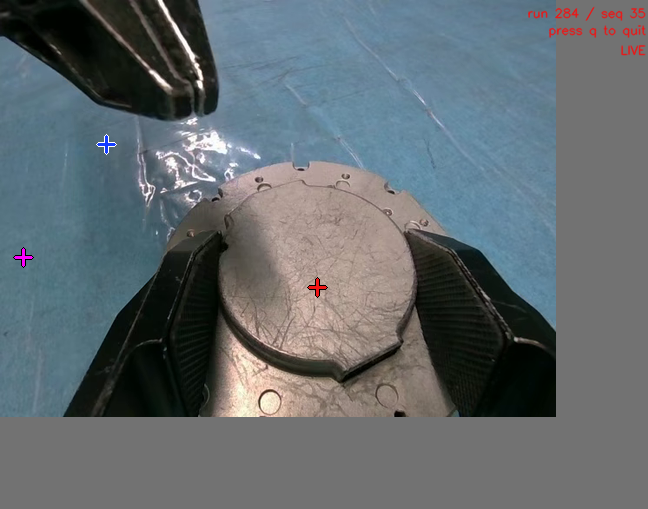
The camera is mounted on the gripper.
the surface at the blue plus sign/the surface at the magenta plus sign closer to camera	The surface at the magenta plus sign
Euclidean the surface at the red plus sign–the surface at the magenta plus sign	14.2 cm
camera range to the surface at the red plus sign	8.8 cm
